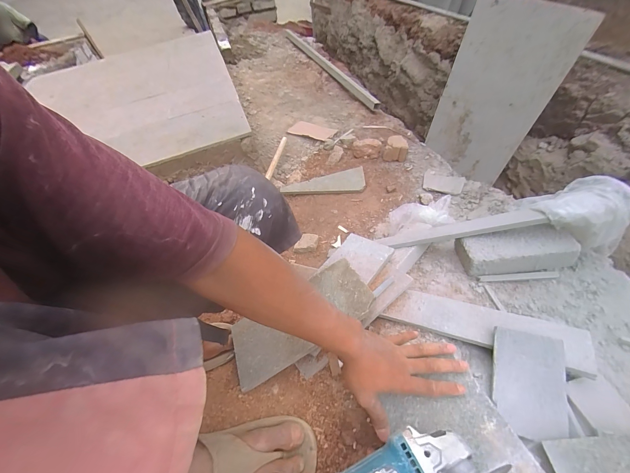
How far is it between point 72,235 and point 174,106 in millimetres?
1330

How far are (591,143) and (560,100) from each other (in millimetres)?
257

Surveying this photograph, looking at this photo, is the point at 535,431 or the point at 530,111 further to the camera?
the point at 530,111

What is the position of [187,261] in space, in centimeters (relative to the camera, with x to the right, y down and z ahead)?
(-12.2, 2.4, 25.8)

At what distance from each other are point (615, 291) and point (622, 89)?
1066mm

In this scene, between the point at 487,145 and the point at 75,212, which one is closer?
the point at 75,212

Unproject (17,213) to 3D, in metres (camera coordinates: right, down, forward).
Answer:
(-0.201, -0.015, 0.182)

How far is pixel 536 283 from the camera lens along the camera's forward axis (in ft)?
1.876

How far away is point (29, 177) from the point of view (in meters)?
0.179

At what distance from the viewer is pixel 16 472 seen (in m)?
0.080

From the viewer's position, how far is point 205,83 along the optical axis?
54.67 inches

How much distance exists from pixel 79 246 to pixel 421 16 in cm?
250.3

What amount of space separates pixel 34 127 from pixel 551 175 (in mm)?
1664

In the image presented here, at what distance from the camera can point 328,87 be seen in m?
1.549

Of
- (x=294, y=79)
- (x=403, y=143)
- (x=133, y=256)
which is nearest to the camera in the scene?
(x=133, y=256)

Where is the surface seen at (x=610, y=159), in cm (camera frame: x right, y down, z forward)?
(113.5, -29.5, 103.6)

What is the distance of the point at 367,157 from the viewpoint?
3.393 ft

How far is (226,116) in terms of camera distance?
1074 millimetres

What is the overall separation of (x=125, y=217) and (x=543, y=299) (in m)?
0.718

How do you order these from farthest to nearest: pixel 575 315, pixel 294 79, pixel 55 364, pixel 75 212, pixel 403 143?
pixel 294 79
pixel 403 143
pixel 575 315
pixel 75 212
pixel 55 364

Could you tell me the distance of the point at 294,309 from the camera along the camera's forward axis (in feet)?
1.036

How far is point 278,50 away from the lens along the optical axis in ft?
7.229

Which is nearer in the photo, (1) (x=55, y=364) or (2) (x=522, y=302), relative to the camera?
(1) (x=55, y=364)
